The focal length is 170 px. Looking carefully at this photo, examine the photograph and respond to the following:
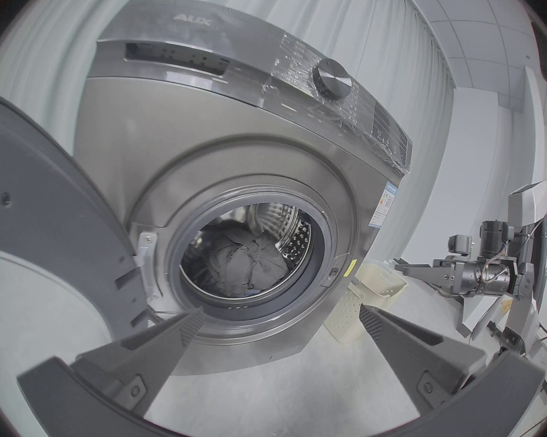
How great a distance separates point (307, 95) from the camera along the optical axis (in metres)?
0.18

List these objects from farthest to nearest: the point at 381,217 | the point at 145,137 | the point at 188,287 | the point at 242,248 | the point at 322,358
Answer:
the point at 322,358 > the point at 242,248 > the point at 381,217 > the point at 188,287 > the point at 145,137

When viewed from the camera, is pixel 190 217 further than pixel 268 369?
No

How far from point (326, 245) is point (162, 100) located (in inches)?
13.49

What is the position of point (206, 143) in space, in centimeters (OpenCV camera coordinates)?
(-7.5, -8.4, 17.0)

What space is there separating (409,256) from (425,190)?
37.46 inches

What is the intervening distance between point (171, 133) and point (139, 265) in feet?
0.54

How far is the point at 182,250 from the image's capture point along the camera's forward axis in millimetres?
213

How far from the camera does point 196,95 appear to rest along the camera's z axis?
0.14m

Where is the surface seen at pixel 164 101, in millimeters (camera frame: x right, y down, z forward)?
(-113, -124, 132)

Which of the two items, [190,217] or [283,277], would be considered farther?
[283,277]

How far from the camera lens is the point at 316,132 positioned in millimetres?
207

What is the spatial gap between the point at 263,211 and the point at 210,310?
347 mm

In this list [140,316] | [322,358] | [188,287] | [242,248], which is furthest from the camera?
[322,358]

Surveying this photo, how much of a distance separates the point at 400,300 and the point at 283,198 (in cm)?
159.0

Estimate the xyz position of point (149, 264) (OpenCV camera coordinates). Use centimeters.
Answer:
(-17.7, 6.4, 19.6)

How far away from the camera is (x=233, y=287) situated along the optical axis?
39.3 cm

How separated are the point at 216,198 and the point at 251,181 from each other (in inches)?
1.97

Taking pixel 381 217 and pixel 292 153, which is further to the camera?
pixel 381 217

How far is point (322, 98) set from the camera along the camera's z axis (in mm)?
183

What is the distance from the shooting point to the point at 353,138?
23.0 centimetres

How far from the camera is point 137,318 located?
0.526ft

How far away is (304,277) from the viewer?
39.2 cm
